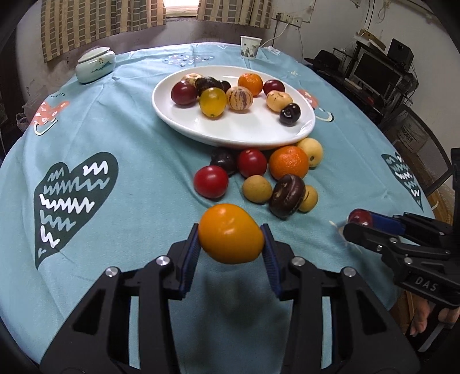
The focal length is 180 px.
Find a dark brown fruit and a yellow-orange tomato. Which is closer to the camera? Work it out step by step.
Dark brown fruit: at (287, 195), depth: about 14.5 cm
Yellow-orange tomato: at (230, 233), depth: about 9.3 cm
Depths: 9.3 < 14.5
Answer: yellow-orange tomato
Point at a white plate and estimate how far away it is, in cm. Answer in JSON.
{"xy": [244, 131], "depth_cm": 23.2}
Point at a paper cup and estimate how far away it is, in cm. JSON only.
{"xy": [250, 47], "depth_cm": 45.5}
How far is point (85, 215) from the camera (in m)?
0.135
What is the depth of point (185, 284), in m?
0.070
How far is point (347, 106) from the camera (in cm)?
35.6
